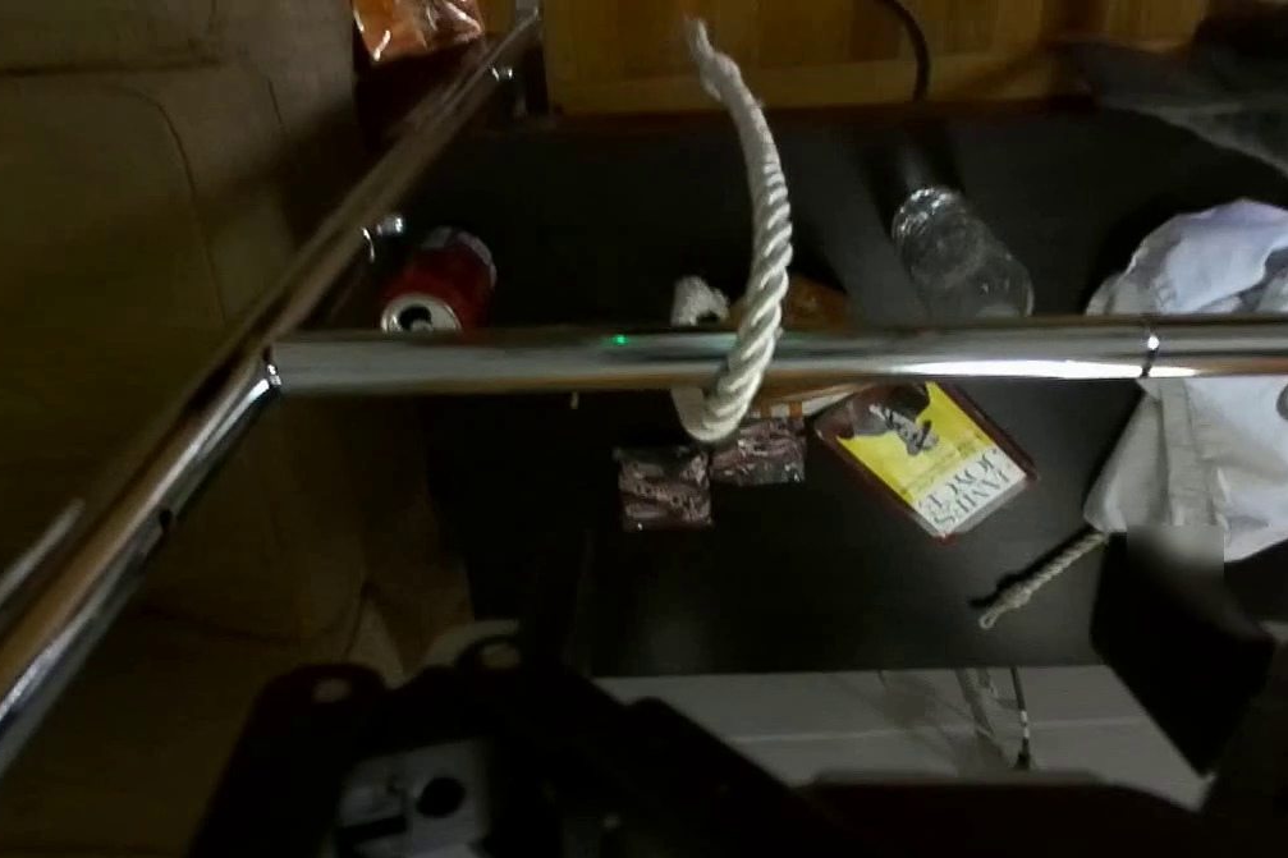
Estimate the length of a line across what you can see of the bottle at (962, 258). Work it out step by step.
True size ≈ 6.6 cm
Edge pixels: (920, 295), (993, 233)
Size in the image = √((993 − 920)² + (295 − 233)²) = 96 px
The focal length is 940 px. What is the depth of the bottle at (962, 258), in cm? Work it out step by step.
Depth = focal length × true size / size in the image = 940 × 6.6 / 96 = 64.6 cm
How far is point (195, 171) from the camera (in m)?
0.688
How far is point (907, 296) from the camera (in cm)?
75.2
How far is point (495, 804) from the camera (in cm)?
11.7
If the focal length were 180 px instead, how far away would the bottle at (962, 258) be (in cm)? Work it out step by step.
Depth = focal length × true size / size in the image = 180 × 6.6 / 96 = 12.4 cm
